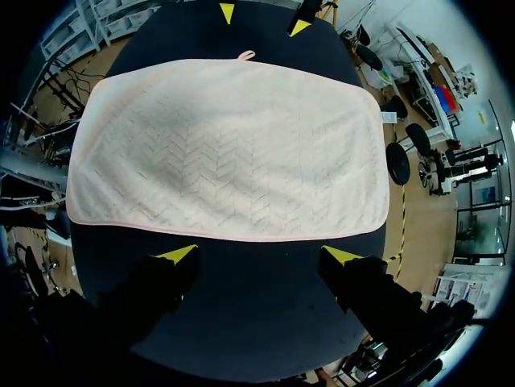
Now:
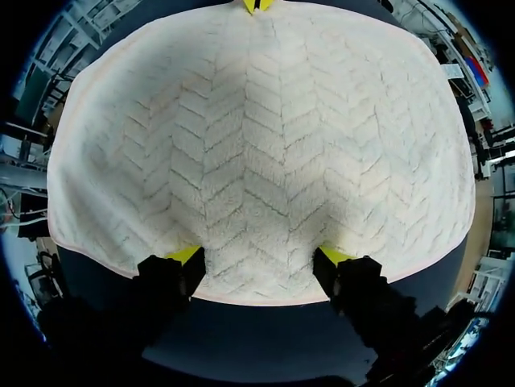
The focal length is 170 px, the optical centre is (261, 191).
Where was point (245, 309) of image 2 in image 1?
[231, 244]
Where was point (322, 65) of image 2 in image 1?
[275, 125]
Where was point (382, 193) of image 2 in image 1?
[296, 191]
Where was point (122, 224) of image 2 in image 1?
[163, 202]
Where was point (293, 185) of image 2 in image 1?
[254, 186]
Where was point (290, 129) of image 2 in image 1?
[254, 161]
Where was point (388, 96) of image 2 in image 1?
[311, 141]
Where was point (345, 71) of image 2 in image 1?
[288, 128]
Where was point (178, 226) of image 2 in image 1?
[201, 202]
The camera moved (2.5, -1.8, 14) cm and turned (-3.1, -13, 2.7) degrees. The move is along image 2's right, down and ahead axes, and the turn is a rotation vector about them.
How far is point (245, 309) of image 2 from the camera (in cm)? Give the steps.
In image 1: (231, 244)
Lens distortion: too large to triangulate
Depth: about 9.7 cm
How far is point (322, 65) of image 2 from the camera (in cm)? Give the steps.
In image 1: (275, 125)
Lens distortion: too large to triangulate
Depth: about 11.0 cm
